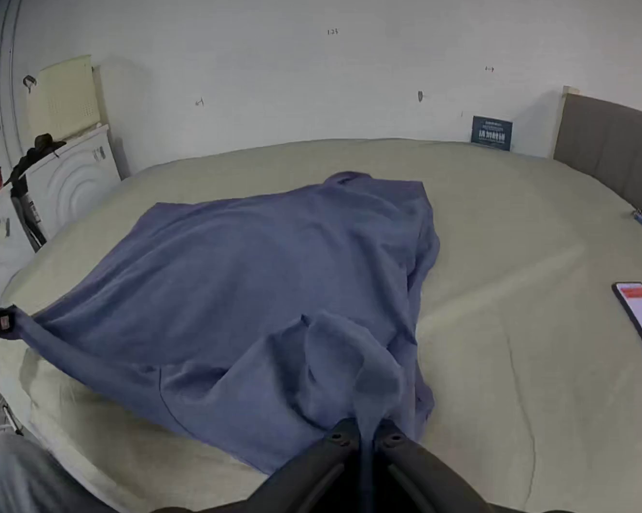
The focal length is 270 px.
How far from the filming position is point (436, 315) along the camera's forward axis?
0.25 metres

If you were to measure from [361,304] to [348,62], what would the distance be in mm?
1070

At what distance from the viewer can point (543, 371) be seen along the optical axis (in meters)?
0.17

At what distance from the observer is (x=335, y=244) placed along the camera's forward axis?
0.28m

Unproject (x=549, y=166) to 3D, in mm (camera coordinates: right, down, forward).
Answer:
(700, -327, 642)

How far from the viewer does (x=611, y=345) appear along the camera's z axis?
16.5cm

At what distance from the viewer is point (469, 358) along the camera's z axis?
20.2 cm

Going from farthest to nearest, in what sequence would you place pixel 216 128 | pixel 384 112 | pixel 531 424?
pixel 216 128 > pixel 384 112 > pixel 531 424

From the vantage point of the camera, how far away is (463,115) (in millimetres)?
919

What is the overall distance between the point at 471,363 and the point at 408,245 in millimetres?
133

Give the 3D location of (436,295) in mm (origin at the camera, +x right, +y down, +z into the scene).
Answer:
(121, 40, 267)

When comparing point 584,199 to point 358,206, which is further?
point 584,199

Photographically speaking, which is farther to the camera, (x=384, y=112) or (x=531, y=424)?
(x=384, y=112)

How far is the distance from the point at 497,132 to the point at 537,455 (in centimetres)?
117.7

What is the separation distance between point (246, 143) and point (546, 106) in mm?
1306

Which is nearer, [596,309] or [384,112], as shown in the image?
[596,309]

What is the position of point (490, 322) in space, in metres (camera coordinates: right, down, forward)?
(0.165, 0.061, 0.227)

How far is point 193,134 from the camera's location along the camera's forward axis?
3.986 ft

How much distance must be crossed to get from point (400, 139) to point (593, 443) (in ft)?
3.52

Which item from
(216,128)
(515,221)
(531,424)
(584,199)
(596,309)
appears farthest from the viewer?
(216,128)

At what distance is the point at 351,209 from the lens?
337mm

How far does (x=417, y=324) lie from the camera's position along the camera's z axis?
241 millimetres

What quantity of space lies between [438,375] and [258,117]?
122.9 cm
